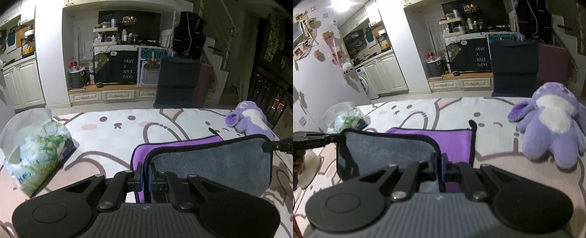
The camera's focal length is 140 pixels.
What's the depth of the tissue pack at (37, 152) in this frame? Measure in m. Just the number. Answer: 0.20
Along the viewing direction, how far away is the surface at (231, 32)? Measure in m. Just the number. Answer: 1.42
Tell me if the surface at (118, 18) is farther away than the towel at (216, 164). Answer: yes
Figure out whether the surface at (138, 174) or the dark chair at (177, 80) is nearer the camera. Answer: surface at (138, 174)
